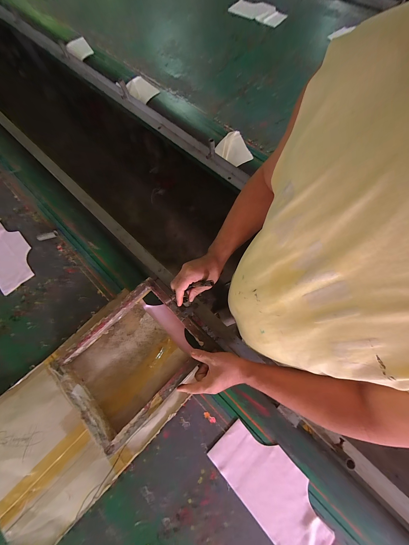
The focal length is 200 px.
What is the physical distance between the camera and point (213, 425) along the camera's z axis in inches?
18.19

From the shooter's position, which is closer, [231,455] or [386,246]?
[386,246]

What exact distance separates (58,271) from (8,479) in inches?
20.19

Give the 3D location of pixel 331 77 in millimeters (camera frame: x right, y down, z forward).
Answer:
(137, -207, 208)

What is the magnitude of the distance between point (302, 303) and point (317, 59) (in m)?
1.298

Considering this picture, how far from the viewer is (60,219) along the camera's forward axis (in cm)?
72.9

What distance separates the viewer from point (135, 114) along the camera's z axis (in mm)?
912

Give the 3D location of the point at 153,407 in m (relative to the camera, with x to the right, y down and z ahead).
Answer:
(-0.114, 0.315, 0.447)

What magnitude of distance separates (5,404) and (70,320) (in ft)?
0.763

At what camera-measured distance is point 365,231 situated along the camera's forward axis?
7.19 inches

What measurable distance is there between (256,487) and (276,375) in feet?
0.880

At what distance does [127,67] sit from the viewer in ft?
3.170

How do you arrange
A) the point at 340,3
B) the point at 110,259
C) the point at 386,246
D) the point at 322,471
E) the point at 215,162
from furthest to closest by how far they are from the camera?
the point at 340,3
the point at 215,162
the point at 110,259
the point at 322,471
the point at 386,246

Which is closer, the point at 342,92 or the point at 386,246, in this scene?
the point at 386,246

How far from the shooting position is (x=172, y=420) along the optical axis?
0.473m

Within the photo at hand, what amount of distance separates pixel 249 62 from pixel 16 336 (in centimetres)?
146.6

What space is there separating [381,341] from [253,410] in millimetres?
393

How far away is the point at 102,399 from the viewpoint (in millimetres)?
497

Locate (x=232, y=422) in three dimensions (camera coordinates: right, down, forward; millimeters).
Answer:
(72, 369, 459)

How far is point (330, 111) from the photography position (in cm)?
21.1

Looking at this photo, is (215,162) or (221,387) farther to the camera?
(215,162)

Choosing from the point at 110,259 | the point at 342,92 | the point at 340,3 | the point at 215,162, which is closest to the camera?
the point at 342,92

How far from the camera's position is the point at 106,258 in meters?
0.655
